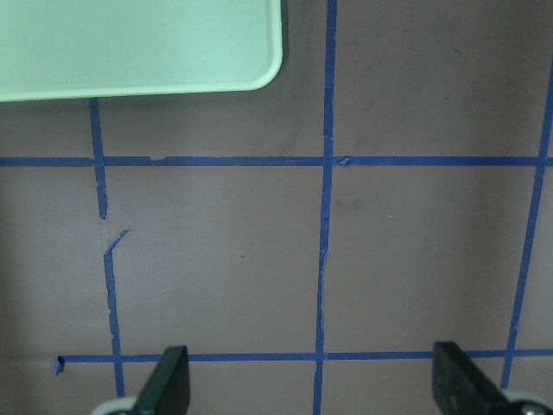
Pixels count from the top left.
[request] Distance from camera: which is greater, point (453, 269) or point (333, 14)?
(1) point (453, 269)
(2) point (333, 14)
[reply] 1
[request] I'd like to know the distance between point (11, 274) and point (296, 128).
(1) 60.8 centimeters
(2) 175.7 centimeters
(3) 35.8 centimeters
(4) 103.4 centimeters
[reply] 3
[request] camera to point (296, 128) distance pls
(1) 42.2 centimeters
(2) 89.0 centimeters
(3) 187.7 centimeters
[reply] 1
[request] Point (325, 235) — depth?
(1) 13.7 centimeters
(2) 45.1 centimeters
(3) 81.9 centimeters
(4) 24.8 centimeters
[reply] 2
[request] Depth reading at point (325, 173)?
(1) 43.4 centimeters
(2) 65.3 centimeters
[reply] 1
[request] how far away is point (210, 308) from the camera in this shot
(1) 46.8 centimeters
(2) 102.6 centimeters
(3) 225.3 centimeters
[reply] 1
